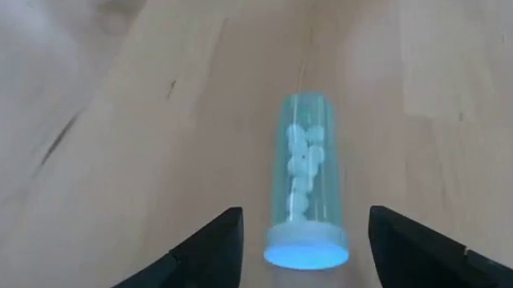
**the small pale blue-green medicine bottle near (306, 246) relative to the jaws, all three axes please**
About 0.3 cm to the left, 0.1 cm down and 1.2 cm back.

